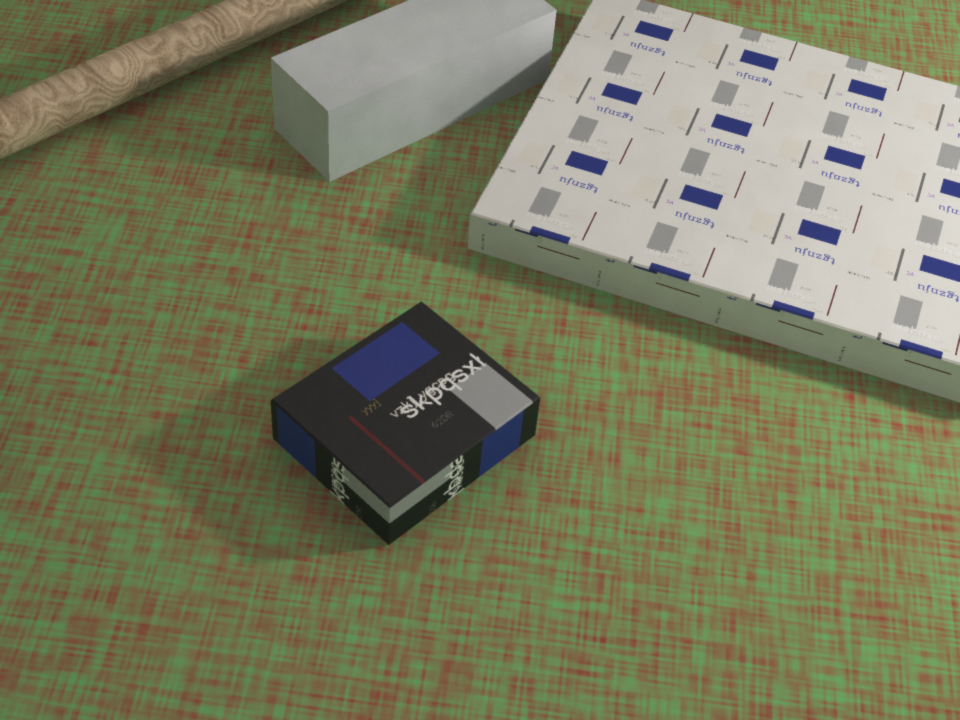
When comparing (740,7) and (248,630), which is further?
(740,7)

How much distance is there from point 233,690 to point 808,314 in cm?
28.6

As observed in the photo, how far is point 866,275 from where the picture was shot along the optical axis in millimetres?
665

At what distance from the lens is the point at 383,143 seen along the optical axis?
28.53 inches

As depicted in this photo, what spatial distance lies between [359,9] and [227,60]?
0.264 feet

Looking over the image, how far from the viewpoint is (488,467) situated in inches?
23.96

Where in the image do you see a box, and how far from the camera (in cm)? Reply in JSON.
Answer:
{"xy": [404, 420], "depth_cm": 59.2}

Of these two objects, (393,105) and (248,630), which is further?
(393,105)

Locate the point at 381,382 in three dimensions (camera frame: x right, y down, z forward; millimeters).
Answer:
(-39, 9, 604)

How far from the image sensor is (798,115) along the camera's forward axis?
0.735 metres

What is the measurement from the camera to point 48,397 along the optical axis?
0.622m

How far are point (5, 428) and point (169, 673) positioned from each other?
0.439 ft

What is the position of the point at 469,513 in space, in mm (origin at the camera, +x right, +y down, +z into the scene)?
(-4, 60, 597)

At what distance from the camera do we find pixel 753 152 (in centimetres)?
71.5

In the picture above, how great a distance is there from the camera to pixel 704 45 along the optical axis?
767 mm

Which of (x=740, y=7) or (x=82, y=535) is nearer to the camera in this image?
(x=82, y=535)

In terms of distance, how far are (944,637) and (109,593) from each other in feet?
1.025

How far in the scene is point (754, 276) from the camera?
0.661 metres
